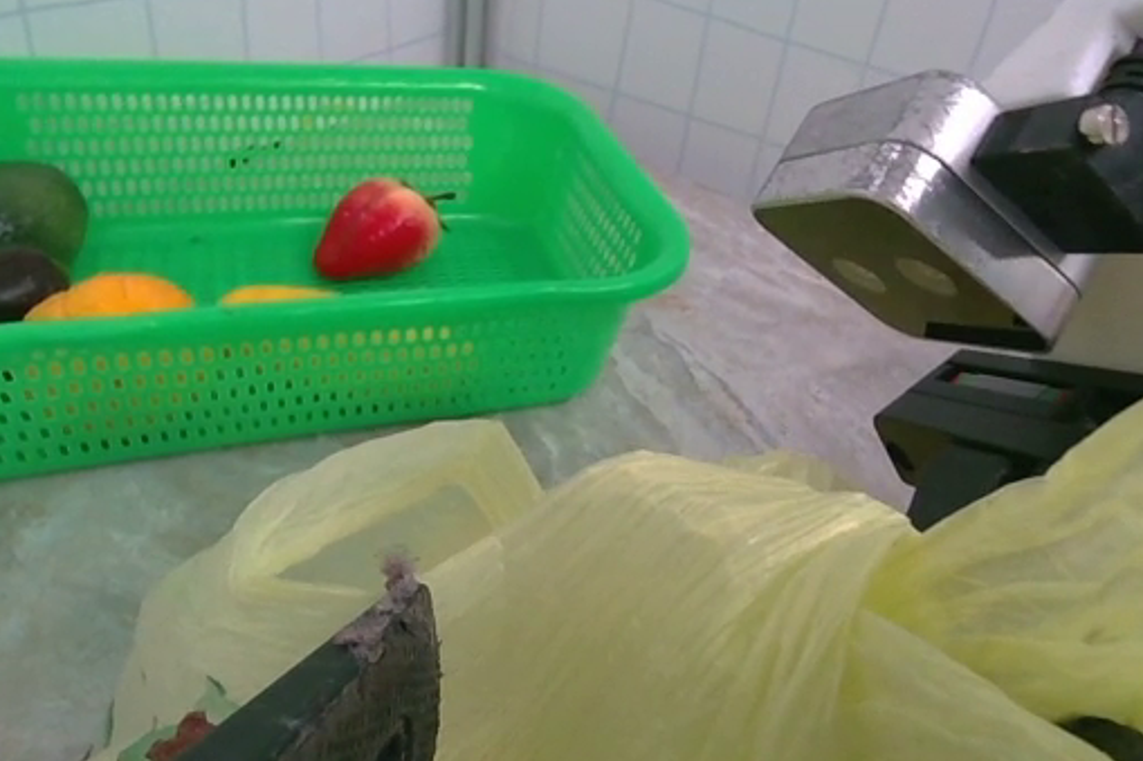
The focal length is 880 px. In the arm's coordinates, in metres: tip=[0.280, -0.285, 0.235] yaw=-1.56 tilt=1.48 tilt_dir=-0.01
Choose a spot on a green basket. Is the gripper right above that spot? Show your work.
Green basket: pixel (308, 367)
Where the gripper would land: below the picture
Gap right in the picture ≈ -0.137 m
Gap up in the picture ≈ 0.244 m
Picture right, in the arm's axes = (cos(yaw), sin(yaw)) = (cos(-1.56), sin(-1.56)) = (0.011, -1.000)
Picture up, in the arm's axes = (-sin(yaw), cos(yaw)) = (1.000, 0.011)
Move = gap right × picture right + gap up × picture up = -0.137 × (0.011, -1.000) + 0.244 × (1.000, 0.011) = (0.242, 0.140) m
New position = tip + move = (0.280, -0.285) + (0.242, 0.140) = (0.522, -0.145) m
Distance to move = √(0.242² + 0.140²) = 0.280 m
Lined up (within 0.02 m)? 0.280 ≥ 0.02, so no
